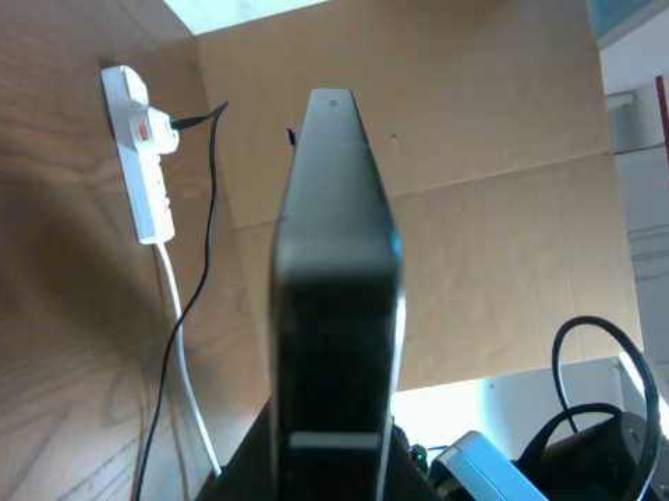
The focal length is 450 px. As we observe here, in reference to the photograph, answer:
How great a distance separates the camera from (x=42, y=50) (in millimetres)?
403

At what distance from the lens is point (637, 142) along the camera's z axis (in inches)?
139.82

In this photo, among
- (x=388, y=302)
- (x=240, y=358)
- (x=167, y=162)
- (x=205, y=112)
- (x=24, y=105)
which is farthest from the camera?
(x=205, y=112)

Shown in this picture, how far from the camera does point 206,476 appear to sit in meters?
0.589

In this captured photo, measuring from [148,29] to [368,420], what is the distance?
0.772m

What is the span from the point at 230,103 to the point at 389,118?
333mm

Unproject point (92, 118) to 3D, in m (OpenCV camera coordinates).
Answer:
(-0.257, -0.140, 0.470)

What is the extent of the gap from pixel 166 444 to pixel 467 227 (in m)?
0.689

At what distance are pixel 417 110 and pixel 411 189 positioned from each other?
6.37 inches

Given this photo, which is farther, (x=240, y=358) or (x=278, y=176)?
(x=278, y=176)

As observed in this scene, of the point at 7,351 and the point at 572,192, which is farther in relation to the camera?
the point at 572,192

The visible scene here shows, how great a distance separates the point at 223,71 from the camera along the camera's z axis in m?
0.940

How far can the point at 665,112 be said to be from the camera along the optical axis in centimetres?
341.0

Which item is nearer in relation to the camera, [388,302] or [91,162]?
[388,302]

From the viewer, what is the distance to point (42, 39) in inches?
16.00

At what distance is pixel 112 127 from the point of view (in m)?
0.508

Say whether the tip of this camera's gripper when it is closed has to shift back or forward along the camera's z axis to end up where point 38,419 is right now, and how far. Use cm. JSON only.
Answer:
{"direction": "forward", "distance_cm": 22.1}

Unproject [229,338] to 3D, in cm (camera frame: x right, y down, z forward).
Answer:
(-18.5, 15.6, 79.0)

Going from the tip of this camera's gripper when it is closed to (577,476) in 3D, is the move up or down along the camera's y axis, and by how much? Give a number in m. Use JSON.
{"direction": "down", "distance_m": 0.084}

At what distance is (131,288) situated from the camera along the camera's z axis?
48.8 cm

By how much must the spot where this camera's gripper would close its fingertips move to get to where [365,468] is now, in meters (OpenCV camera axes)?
(0.007, -0.008, -0.040)

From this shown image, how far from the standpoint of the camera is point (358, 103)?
3.063 ft

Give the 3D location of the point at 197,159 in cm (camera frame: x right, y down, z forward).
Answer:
(-24.4, -16.2, 79.7)

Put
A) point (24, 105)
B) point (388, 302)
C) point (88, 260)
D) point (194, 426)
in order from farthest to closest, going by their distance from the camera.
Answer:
point (194, 426) → point (88, 260) → point (24, 105) → point (388, 302)

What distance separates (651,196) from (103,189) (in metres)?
3.917

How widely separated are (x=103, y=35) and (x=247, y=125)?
16.85 inches

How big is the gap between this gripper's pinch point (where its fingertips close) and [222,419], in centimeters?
65.2
